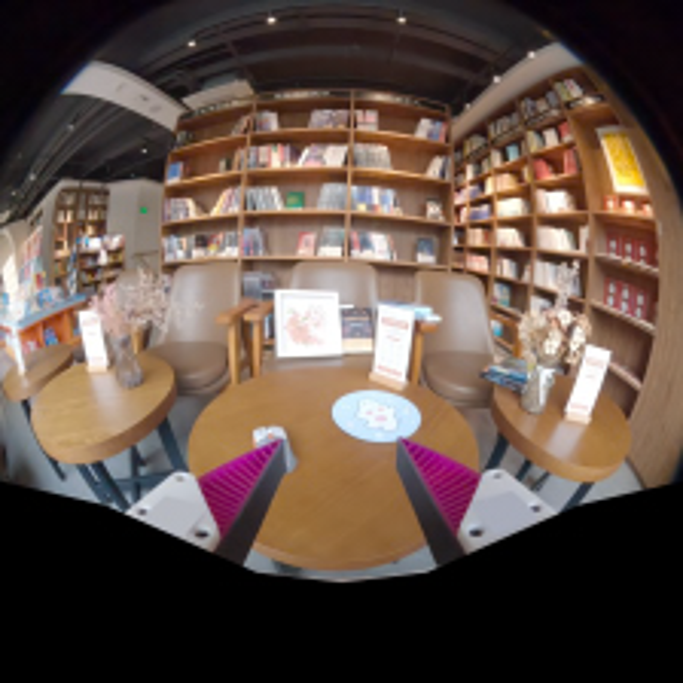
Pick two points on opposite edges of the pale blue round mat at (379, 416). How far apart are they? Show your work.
True size ~ 19.2 cm
Edge pixels: (333, 416), (419, 416)
Size in pixels = 419 - 333 = 86 px
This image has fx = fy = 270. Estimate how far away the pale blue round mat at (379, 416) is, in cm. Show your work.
Distance = focal length * true size / size in pixels = 270 * 19.2 / 86 = 60.3 cm
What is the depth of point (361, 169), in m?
1.765
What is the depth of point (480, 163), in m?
2.766
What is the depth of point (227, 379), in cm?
104.6
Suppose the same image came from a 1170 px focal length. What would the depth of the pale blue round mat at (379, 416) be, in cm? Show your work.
Distance = focal length * true size / size in pixels = 1170 * 19.2 / 86 = 261.2 cm
